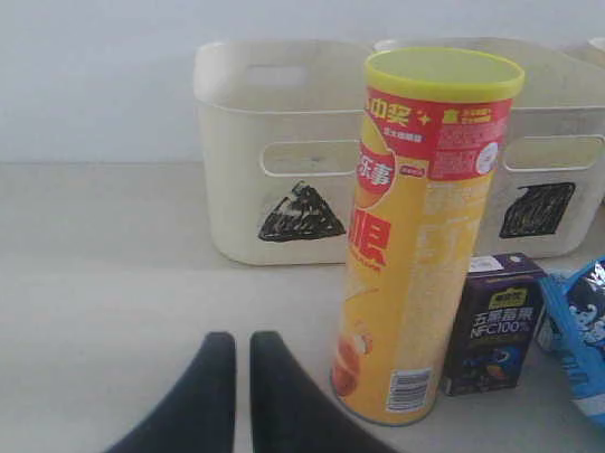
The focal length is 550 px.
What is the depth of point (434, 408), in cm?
34.9
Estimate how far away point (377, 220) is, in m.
0.268
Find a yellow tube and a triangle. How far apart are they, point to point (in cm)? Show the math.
Yellow tube: at (419, 234), depth ≈ 26.1 cm
Triangle: at (302, 215), depth ≈ 45.1 cm
Difference across the image ≈ 4.0 cm
Depth difference = 45.1 - 26.1 = 19.0 cm
Total distance = √(difference across the image² + depth difference²) = √(4.0² + 19.0²) = 19.4 cm
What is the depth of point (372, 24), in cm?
60.7
